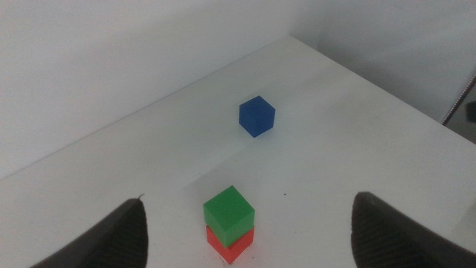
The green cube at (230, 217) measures 6.2 cm across.
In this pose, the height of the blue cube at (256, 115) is 5.2 cm.
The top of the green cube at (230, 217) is 11.2 cm above the table.
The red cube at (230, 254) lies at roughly 46.9 cm from the camera.
